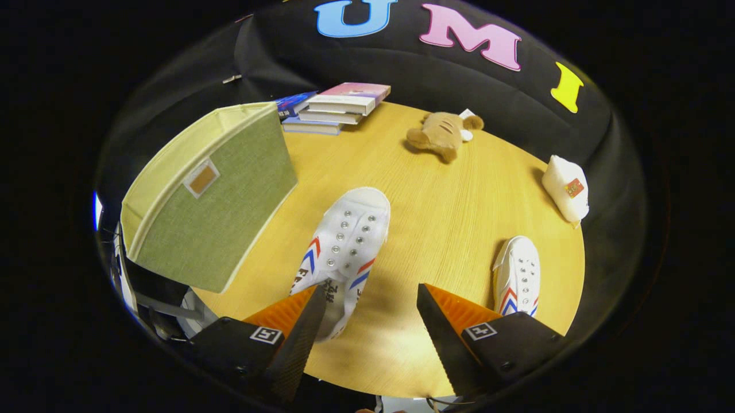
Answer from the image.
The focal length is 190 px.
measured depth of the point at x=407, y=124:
0.47 meters.
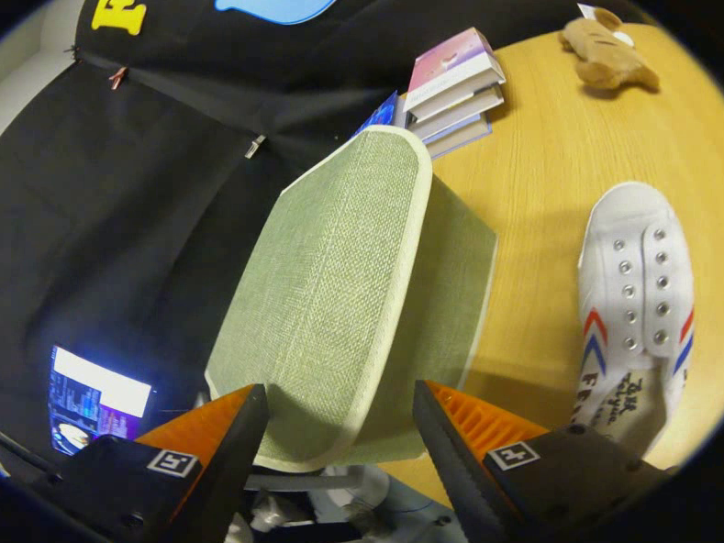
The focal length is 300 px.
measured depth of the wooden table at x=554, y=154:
0.26 meters.
